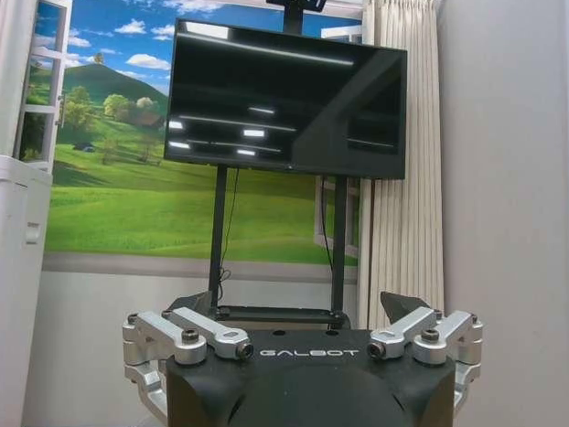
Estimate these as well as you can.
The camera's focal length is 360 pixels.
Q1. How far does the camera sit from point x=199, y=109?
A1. The camera is 1.37 m from point x=199, y=109.

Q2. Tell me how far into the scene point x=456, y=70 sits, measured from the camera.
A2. 1.61 m from the camera.

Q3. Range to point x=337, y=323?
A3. Point x=337, y=323 sits about 1.39 m away.

